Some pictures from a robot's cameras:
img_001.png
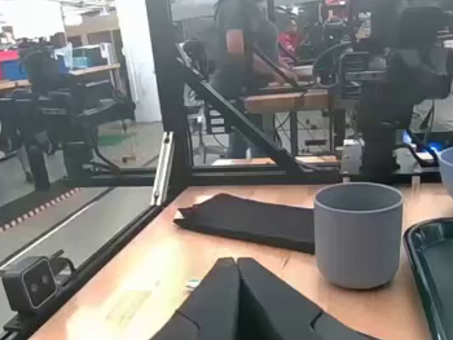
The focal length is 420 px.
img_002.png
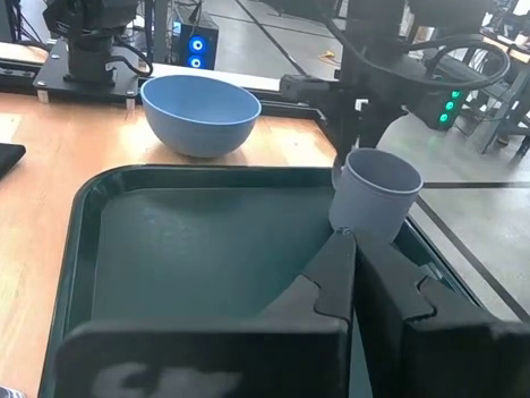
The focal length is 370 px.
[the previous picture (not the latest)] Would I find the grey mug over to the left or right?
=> right
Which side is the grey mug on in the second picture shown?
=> right
